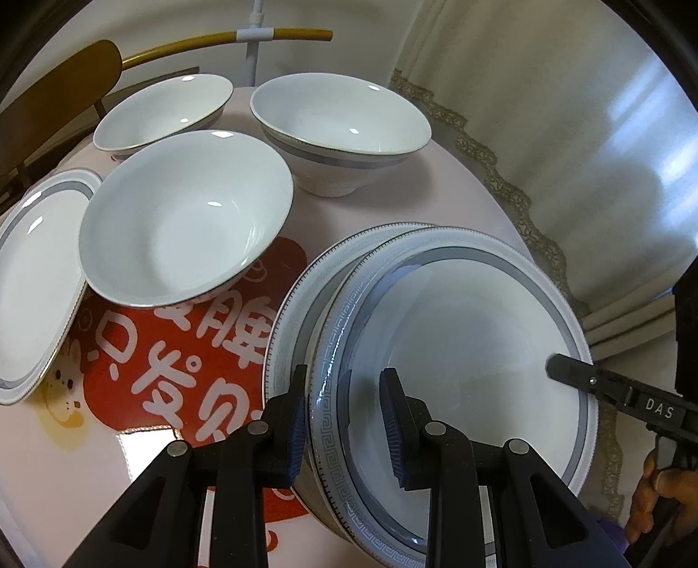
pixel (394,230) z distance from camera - 0.16 m
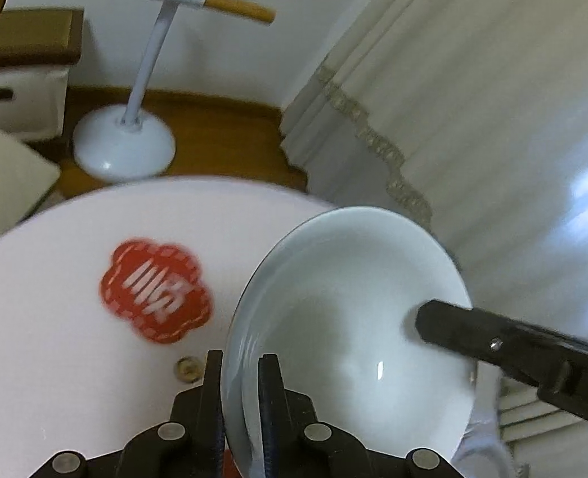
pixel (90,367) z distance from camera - 0.18 m
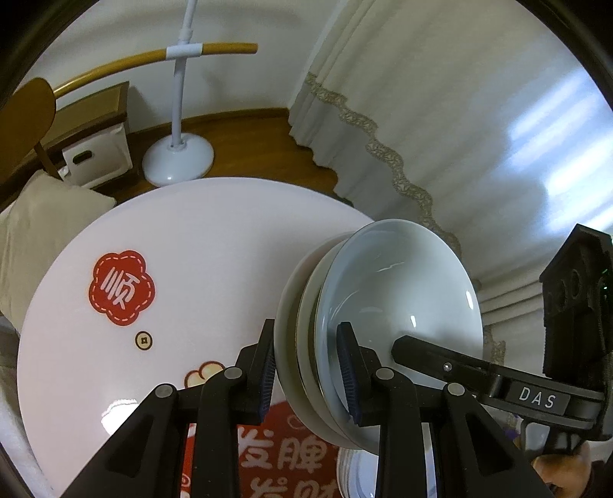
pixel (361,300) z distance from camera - 0.16 m
